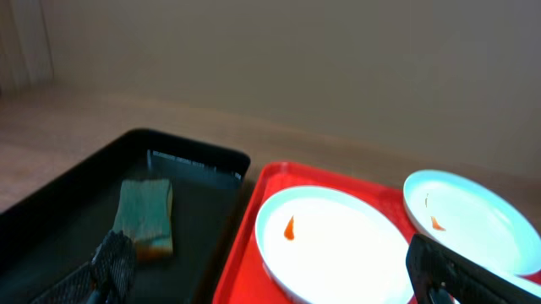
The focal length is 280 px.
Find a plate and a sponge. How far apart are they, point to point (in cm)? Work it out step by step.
Plate: pixel (339, 265), depth ~ 30.5 cm
Sponge: pixel (144, 212), depth ~ 28.3 cm
Gap across the image ~ 21.7 cm
Depth gap = 30.5 - 28.3 = 2.2 cm
Distance = sqrt(gap across the image**2 + depth gap**2) = sqrt(21.7**2 + 2.2**2) = 21.8 cm
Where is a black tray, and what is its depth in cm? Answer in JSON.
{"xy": [55, 226], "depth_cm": 27.8}
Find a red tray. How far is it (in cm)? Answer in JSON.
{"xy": [247, 286], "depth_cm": 26.2}
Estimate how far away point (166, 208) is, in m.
0.294
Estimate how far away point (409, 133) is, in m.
0.608
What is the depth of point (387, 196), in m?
0.441
